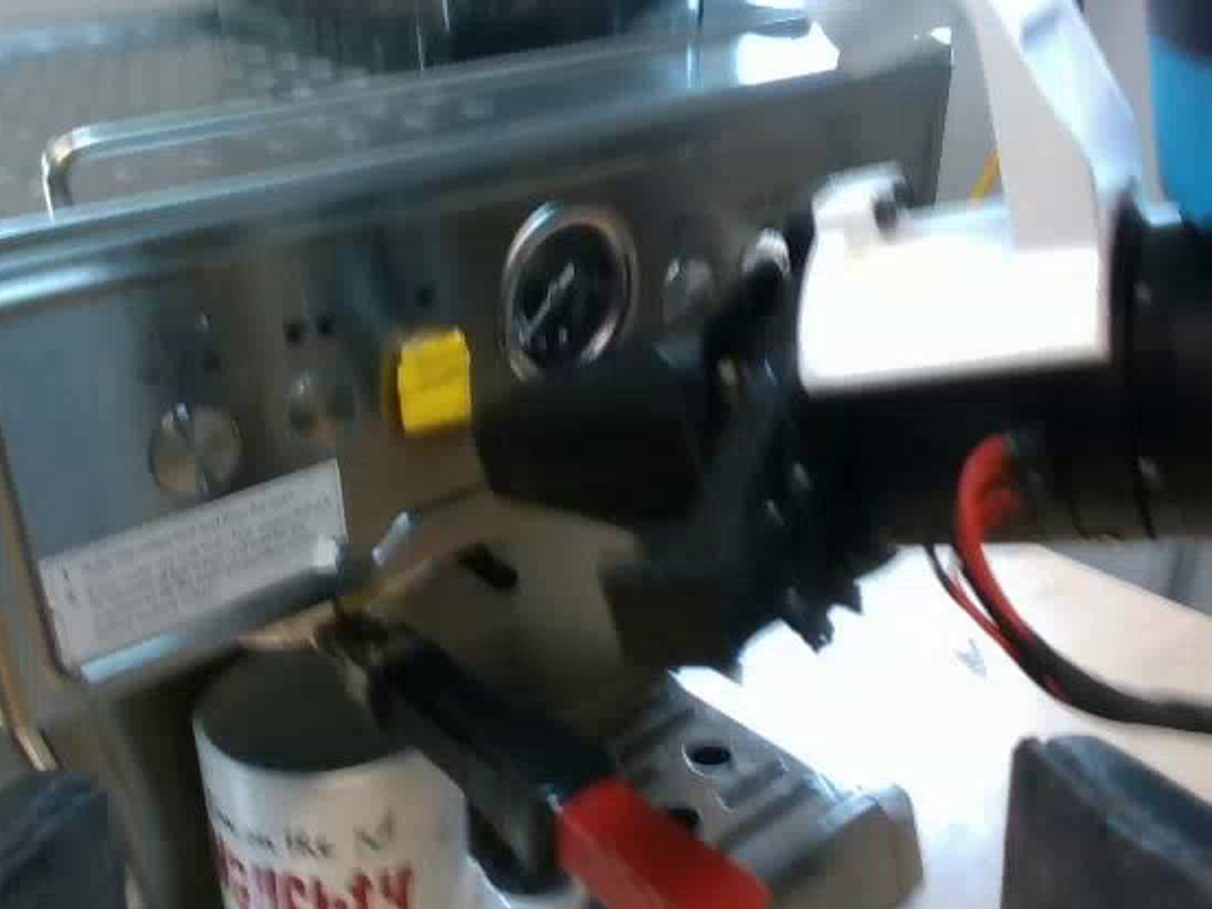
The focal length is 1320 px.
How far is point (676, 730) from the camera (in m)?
0.554
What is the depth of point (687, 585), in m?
0.218
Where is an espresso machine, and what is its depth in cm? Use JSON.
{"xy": [139, 309], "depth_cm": 25.6}
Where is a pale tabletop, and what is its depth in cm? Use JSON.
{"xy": [950, 726], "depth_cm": 63.8}
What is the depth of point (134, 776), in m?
0.424
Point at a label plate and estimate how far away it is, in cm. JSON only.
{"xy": [193, 566], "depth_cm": 28.5}
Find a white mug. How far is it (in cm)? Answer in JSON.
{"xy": [334, 877], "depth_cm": 39.3}
